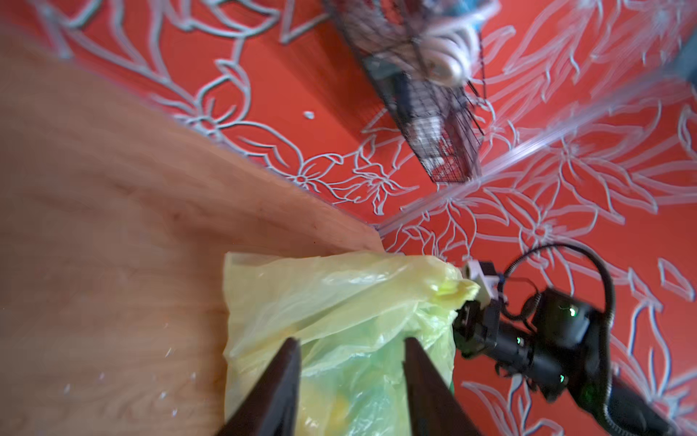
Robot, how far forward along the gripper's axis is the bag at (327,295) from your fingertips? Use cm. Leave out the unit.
10.1
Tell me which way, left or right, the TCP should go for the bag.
left
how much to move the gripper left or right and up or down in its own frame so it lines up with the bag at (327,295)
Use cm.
left by 2.2, then down by 7.4
